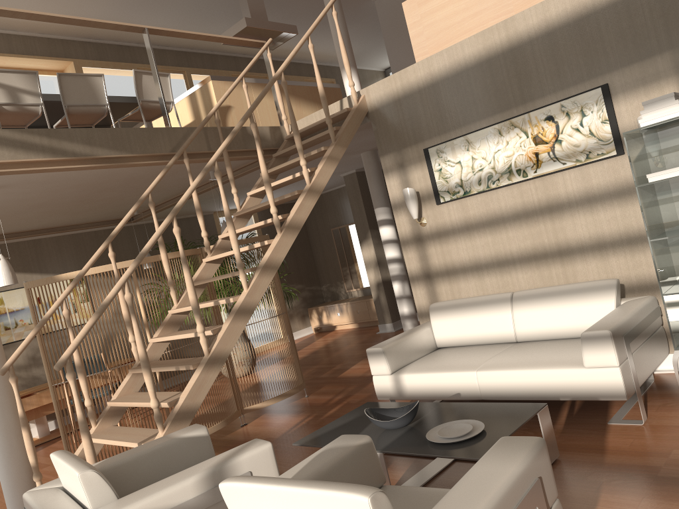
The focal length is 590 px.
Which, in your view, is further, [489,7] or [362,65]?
[362,65]

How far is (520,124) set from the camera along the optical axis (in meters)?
4.40

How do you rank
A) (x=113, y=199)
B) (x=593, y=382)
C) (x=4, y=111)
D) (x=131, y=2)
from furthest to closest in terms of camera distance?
(x=131, y=2) > (x=113, y=199) > (x=4, y=111) > (x=593, y=382)

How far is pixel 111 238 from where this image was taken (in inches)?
172

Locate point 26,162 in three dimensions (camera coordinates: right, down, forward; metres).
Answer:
(-2.23, -0.66, 4.19)

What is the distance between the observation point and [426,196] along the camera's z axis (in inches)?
200

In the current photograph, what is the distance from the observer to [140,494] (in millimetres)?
2311

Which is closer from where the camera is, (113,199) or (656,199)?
(656,199)

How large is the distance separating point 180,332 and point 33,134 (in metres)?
1.77

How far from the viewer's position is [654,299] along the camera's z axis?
3.73 metres

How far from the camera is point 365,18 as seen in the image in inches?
398

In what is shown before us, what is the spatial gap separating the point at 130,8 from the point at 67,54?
1170mm

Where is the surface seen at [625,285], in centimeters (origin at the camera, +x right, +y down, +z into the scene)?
(200, 22, 410)

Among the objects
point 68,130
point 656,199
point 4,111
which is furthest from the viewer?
point 4,111

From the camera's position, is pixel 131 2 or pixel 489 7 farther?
pixel 131 2

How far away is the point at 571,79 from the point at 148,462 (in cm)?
363

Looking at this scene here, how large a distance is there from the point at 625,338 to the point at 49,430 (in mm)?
6377

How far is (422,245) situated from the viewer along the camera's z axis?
519cm

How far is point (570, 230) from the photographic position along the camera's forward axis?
4290mm

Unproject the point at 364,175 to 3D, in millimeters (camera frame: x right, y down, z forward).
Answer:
(364, -1161, 8617)

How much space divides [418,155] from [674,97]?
215 cm

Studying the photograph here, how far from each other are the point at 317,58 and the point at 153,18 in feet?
13.2

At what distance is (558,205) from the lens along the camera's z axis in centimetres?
432
